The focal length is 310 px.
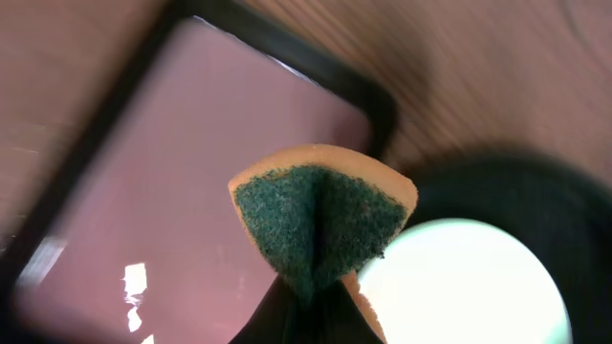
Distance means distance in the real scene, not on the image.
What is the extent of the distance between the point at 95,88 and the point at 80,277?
136 millimetres

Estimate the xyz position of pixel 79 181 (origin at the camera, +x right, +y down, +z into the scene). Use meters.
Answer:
(-0.162, 0.006, 0.217)

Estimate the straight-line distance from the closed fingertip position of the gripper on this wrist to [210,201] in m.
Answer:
0.156

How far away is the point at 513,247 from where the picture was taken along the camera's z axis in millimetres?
263

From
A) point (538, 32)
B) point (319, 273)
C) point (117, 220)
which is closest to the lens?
point (319, 273)

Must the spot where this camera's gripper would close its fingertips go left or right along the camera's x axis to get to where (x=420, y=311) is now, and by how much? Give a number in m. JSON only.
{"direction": "right", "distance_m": 0.092}

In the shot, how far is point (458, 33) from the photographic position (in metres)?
0.279

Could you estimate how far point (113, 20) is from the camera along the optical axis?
0.231 meters

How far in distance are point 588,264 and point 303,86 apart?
30.3cm

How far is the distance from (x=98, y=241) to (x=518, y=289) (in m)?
0.336

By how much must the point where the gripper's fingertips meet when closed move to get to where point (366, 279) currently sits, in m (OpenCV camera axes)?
(0.046, 0.050, 0.147)

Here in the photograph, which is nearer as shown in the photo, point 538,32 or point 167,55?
point 167,55

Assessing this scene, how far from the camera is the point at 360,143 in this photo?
0.834ft

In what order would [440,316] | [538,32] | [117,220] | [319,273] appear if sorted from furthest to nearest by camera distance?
[538,32], [440,316], [117,220], [319,273]

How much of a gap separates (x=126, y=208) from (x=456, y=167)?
26.4cm

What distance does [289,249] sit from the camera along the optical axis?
77 mm

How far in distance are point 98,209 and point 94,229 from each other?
0.047 ft

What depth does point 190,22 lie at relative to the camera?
0.779ft

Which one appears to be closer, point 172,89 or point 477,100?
point 172,89

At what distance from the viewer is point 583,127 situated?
0.295 meters

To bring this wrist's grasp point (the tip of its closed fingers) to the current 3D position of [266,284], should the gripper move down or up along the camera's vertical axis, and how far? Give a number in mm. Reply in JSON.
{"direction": "down", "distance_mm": 51}

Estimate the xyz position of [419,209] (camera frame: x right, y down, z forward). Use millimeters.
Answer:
(92, 31, 258)

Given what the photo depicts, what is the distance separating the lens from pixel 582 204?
0.280m

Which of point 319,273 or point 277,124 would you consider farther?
point 277,124

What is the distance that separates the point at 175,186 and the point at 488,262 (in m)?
0.260

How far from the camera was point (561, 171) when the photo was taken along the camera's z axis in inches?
11.19

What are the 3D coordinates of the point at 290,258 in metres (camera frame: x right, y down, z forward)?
(-0.004, 0.021, 0.076)
